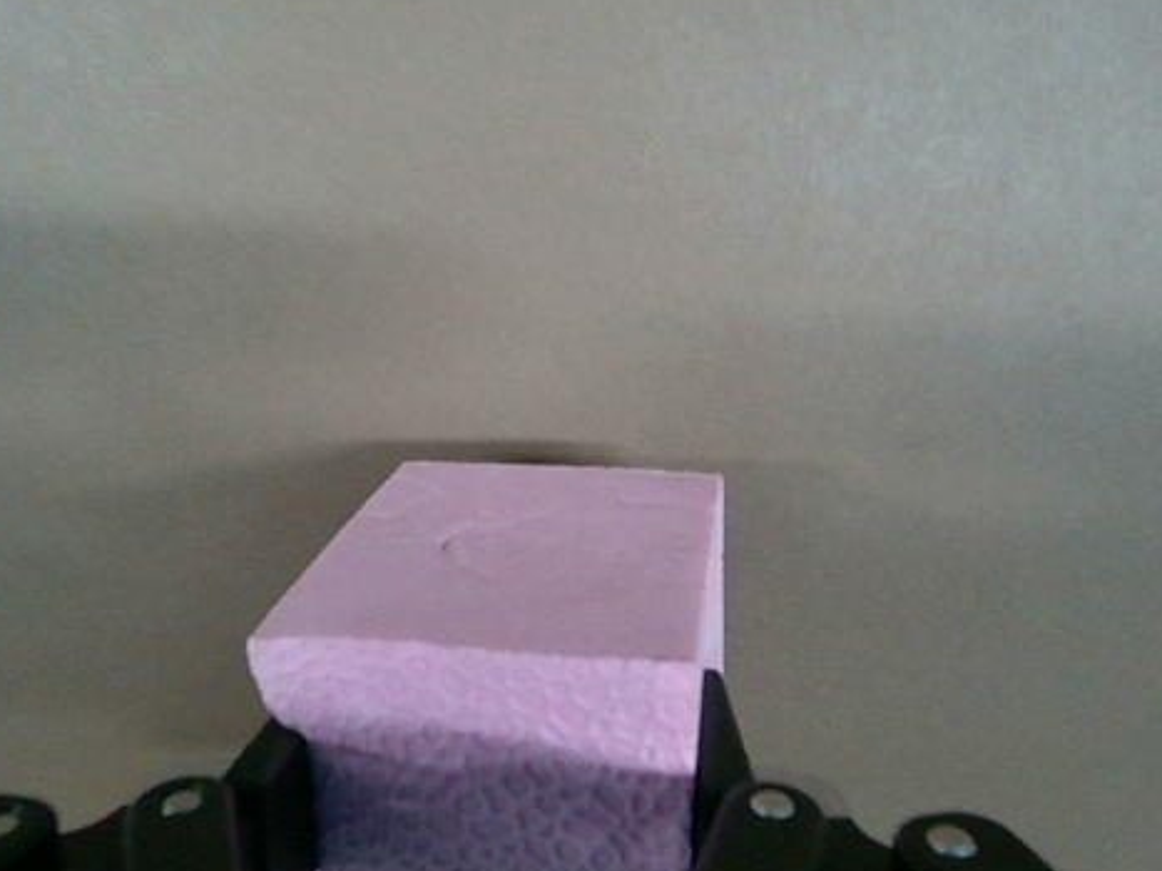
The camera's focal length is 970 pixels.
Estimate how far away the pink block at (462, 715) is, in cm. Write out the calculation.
Real size: about 5.6 cm
Opposite edges: (274, 715), (697, 715)
Apparent size = 697 - 274 = 423 px
Distance = focal length * real size / apparent size = 970 * 5.6 / 423 = 12.8 cm
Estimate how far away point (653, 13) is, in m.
0.19
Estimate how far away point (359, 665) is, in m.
0.12
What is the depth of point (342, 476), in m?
0.21
